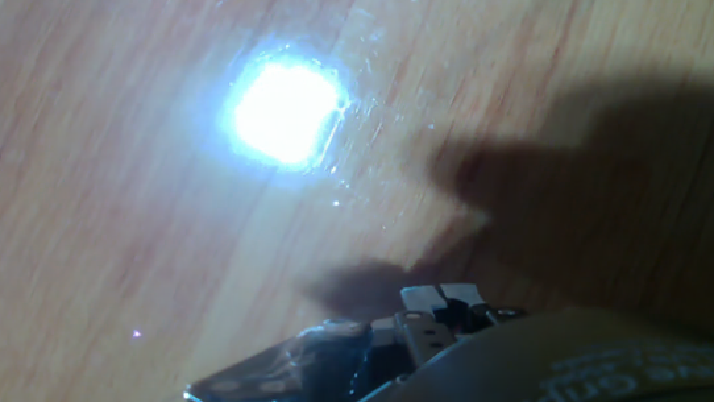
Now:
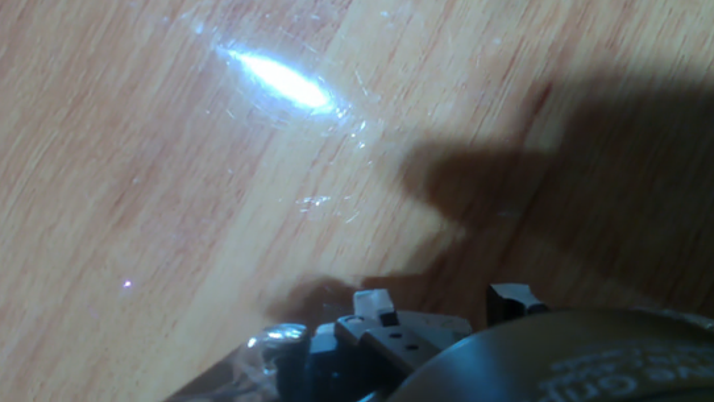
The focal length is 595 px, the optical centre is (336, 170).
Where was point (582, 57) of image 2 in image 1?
[504, 135]
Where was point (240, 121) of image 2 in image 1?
[221, 204]
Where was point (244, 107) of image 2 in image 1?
[224, 192]
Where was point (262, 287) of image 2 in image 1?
[247, 343]
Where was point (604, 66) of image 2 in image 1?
[523, 142]
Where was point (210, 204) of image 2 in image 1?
[199, 275]
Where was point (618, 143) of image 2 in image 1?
[540, 205]
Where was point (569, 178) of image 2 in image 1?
[501, 237]
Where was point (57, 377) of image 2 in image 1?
out of view
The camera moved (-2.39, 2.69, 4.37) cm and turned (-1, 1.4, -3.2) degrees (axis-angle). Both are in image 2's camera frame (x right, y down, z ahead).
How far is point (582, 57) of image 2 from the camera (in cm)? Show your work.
In image 1: (504, 135)
Lens distortion: small
Corrected for the turn = (504, 135) rotated by (1, -1.4, 3.2) degrees = (491, 134)
Shift in x = 491 - 582 = -91 px
Pixels from centre = 491 - 336 = 155 px
Depth = (focal length × move right - pixels from centre × move ahead) / shift = (595 × (-2.39) - 155 × 4.37) / (-91) = (-1422.05 - 677.35) / (-91) = -2099.4 / (-91) = 23.1 cm
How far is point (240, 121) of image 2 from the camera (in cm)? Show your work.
In image 1: (221, 204)
Lens distortion: small
Corrected for the turn = (221, 204) rotated by (1, -1.4, 3.2) degrees = (205, 187)
Shift in y = 187 - 121 = 66 px
Pixels from centre = 187 - 170 = 17 px
Depth = (focal length × move down - pixels from centre × move ahead) / shift = (595 × 2.69 - 17 × 4.37) / 66 = (1600.55 - 74.29) / 66 = 1526.26 / 66 = 23.1 cm
